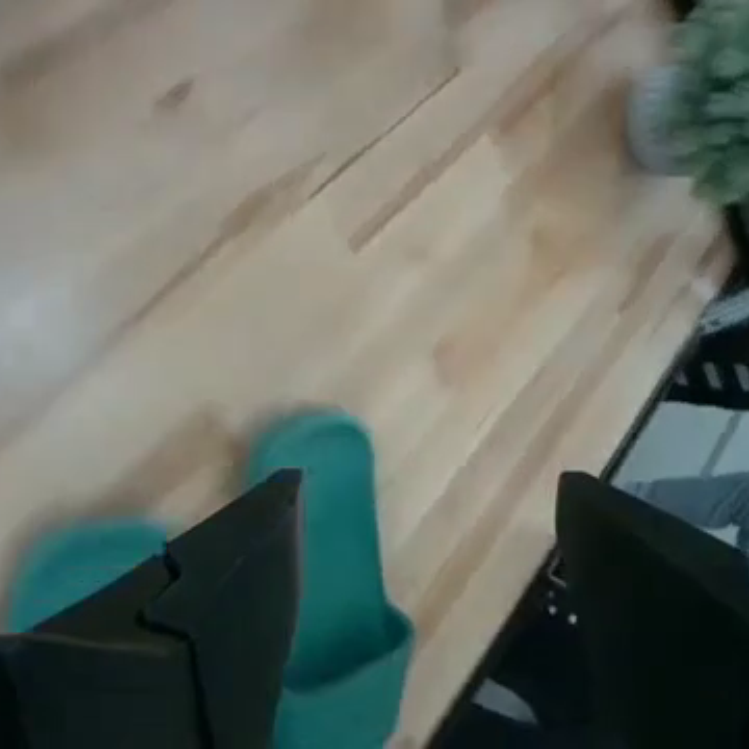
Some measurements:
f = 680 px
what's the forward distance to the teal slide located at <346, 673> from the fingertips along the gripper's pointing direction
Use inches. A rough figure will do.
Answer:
about 8 inches
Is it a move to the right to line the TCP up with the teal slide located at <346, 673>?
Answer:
no
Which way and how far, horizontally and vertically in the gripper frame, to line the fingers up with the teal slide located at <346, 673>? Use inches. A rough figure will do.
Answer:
left by 1 inch, down by 9 inches
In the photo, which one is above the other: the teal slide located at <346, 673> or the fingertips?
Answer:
the fingertips
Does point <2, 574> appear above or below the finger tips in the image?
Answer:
below
